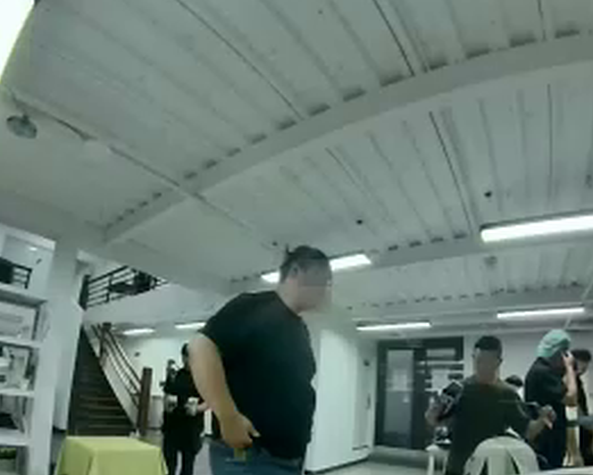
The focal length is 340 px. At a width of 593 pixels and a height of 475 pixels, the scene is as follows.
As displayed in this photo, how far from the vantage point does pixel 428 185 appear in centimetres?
296.7

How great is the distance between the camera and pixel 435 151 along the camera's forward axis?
261.4 centimetres

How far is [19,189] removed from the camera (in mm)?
2986

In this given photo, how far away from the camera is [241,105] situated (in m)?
2.32

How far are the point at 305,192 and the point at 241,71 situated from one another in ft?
4.30

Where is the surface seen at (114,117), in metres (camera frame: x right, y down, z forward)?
(-1.247, -0.918, 2.332)

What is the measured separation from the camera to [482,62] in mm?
1797

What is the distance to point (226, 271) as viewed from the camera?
16.053 ft

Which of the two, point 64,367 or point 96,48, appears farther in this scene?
point 64,367

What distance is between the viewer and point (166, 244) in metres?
4.14

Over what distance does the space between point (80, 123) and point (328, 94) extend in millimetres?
1749

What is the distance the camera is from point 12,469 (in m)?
2.13

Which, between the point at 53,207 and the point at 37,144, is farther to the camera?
the point at 53,207

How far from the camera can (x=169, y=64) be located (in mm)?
2006

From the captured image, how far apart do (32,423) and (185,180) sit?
268.4 centimetres

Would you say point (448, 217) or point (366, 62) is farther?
point (448, 217)

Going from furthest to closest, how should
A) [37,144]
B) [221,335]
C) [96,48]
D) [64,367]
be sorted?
1. [64,367]
2. [37,144]
3. [96,48]
4. [221,335]

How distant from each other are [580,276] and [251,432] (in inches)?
205.20

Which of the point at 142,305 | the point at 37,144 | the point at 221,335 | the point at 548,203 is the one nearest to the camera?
the point at 221,335

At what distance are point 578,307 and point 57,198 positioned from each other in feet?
22.54

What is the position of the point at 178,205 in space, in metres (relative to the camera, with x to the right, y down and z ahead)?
(-1.036, -0.313, 3.039)

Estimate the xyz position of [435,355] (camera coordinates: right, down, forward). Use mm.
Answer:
(2450, 1925, 5530)

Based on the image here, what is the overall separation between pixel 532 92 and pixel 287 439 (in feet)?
7.97
